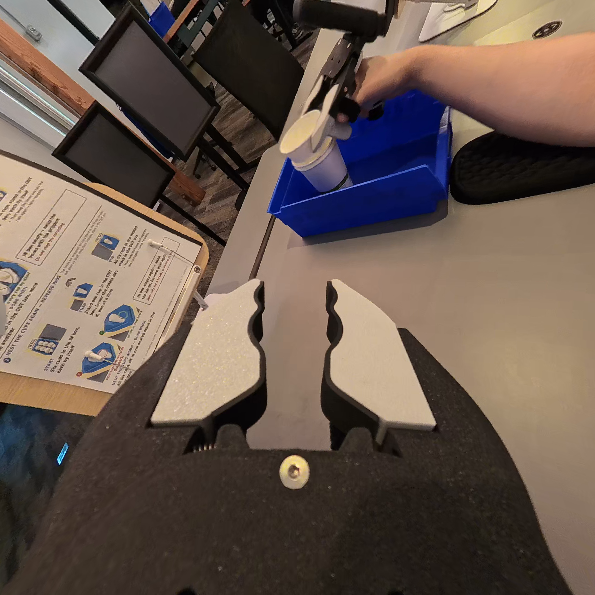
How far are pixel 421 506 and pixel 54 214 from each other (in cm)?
53.9

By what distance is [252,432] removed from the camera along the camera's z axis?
1.349 ft

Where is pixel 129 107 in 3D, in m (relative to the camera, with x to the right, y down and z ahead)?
(-0.495, -0.560, 0.736)

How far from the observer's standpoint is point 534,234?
1.006 feet

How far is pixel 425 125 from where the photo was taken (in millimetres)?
453

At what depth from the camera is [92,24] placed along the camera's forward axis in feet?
12.264

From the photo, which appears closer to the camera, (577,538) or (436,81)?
(577,538)

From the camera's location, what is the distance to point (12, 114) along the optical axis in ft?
9.111

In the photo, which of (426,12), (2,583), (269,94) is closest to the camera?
(426,12)

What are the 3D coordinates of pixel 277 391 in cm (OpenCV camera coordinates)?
(-3.4, 15.7, 41.9)

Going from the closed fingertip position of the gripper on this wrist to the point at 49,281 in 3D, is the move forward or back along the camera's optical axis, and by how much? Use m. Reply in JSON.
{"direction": "forward", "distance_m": 0.217}

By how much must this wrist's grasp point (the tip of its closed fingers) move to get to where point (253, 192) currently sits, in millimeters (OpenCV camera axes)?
(-137, -319, 634)

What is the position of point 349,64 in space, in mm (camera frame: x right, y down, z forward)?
(73, -327, 351)

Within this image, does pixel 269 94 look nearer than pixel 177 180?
Yes

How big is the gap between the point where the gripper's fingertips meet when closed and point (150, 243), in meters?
0.400

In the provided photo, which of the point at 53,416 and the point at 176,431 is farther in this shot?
the point at 53,416

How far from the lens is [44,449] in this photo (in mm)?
2706

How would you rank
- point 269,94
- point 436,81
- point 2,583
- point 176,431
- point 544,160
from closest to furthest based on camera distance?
point 176,431 → point 544,160 → point 436,81 → point 269,94 → point 2,583

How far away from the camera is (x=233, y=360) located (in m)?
0.079

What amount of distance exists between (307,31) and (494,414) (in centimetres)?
493.9

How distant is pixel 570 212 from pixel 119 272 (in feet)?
2.064

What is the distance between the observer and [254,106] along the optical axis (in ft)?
3.530

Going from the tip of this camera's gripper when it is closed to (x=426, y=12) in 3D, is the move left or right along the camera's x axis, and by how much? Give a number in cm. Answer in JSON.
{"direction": "right", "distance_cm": 37.0}

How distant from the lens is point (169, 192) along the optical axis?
3.917 metres

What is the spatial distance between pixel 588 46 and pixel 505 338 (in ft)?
1.034

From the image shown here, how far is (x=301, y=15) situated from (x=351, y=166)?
0.273 metres

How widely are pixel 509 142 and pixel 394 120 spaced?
194mm
